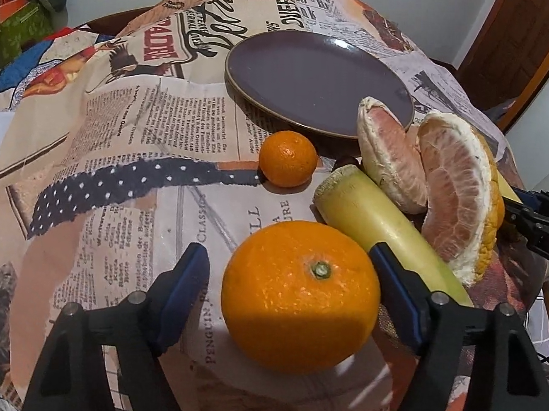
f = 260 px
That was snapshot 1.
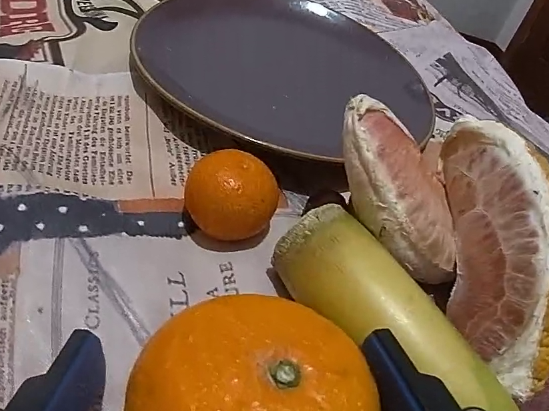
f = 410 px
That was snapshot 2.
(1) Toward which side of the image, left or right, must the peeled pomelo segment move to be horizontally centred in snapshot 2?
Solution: left
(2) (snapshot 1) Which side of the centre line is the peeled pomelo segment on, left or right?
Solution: right
